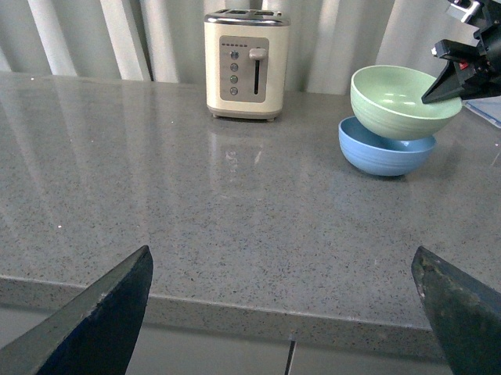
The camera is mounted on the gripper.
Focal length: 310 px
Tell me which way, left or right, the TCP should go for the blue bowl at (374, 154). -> Right
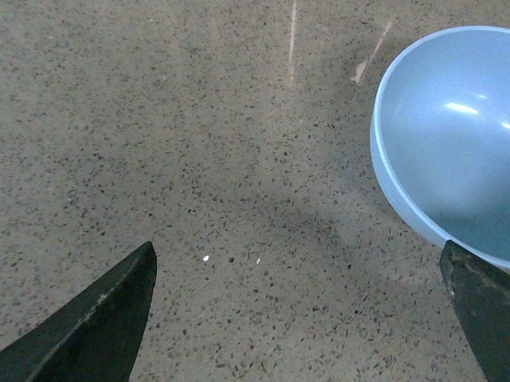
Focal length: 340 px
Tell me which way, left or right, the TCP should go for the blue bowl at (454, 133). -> Right
